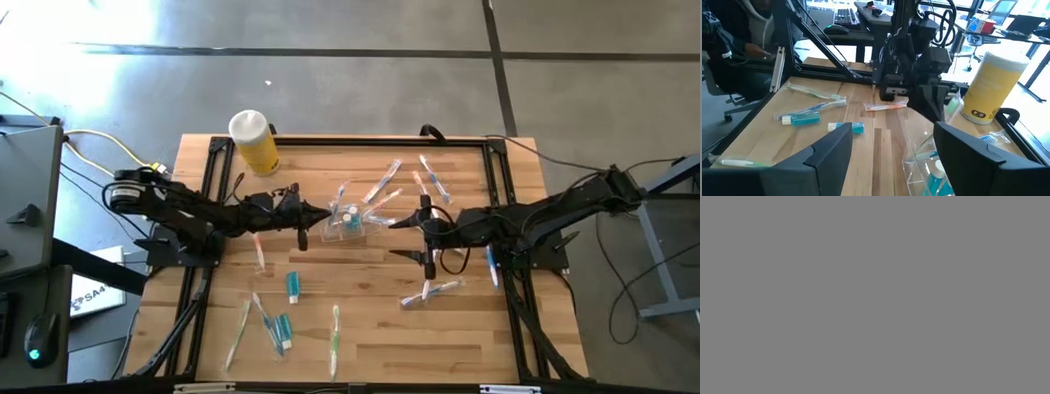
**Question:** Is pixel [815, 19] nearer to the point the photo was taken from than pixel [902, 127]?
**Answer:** no

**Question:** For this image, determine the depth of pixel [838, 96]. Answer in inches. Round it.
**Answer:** 22 inches

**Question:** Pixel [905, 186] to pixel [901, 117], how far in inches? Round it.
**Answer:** 8 inches

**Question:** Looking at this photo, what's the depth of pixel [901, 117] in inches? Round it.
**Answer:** 21 inches

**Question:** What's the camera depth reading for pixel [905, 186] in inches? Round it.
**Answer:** 14 inches

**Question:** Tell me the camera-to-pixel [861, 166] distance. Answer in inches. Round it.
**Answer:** 15 inches

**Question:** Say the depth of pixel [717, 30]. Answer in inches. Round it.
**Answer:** 24 inches

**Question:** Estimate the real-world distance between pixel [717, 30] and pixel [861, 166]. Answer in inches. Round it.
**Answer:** 27 inches

